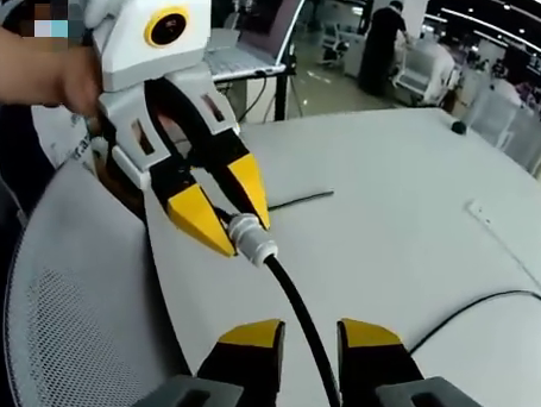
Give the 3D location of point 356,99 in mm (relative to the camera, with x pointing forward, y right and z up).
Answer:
(2794, 1031, 1293)

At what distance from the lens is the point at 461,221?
0.388 m

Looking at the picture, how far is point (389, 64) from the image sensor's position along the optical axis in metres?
2.637

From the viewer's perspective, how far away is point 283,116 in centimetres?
74.9

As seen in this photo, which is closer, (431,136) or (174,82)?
(174,82)

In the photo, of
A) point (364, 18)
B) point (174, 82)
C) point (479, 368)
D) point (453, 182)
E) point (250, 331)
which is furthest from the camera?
point (364, 18)

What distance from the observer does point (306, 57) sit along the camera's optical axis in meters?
4.062

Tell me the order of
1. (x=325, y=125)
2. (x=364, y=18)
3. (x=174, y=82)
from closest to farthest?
(x=174, y=82) < (x=325, y=125) < (x=364, y=18)

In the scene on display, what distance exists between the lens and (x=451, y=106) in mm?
2231

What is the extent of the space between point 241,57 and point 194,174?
336 mm

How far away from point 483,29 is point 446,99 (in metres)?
3.132

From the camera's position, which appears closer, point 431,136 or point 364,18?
point 431,136

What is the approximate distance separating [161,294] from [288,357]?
0.607ft

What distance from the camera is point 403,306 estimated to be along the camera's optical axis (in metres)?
0.276

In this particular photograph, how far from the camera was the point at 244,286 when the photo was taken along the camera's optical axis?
0.300 metres

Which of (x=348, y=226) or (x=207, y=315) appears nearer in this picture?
(x=207, y=315)

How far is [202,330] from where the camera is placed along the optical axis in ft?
0.834

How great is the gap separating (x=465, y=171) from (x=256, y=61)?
61.4 centimetres

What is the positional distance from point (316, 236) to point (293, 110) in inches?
89.20

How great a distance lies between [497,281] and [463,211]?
176 millimetres

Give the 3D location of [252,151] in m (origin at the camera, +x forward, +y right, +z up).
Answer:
(0.516, -0.038, 0.107)

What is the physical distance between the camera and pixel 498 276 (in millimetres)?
291

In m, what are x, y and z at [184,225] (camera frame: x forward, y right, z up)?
(0.135, -0.048, -0.012)
